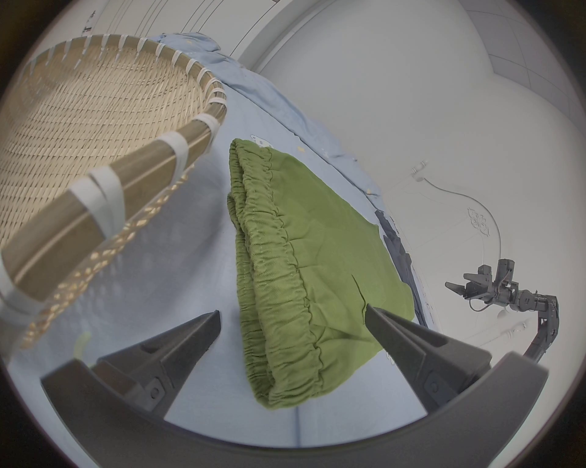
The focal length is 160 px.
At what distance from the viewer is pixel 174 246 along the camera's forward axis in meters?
0.090

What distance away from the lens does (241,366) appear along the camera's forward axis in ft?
0.255

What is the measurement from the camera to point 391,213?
120.3 cm

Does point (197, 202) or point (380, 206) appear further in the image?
point (380, 206)

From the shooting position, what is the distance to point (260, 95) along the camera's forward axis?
1.361ft

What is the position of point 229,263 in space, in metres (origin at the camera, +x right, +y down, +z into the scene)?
(-0.047, 0.022, 0.113)

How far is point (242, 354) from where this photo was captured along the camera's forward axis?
83mm

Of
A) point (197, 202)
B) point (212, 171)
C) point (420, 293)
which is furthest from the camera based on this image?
point (420, 293)

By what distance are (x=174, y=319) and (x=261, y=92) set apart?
0.637m

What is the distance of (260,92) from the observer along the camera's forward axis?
1.358 ft

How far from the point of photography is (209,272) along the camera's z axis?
9.8cm

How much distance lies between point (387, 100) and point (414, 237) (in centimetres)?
133.4

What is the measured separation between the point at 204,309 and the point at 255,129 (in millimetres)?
329

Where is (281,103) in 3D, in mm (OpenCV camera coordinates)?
(-40, -473, 470)

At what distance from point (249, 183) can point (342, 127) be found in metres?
1.728

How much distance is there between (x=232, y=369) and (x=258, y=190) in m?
0.118

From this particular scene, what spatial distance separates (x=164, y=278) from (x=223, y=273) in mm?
40

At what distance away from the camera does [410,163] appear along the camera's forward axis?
3.936ft

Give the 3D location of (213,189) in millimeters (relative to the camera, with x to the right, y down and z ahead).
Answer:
(-75, -42, 136)

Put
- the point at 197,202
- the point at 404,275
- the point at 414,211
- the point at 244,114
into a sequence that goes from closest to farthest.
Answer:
1. the point at 197,202
2. the point at 244,114
3. the point at 404,275
4. the point at 414,211

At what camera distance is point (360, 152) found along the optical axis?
159.1cm

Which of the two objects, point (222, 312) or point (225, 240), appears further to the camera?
point (225, 240)

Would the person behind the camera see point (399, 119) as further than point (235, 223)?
Yes
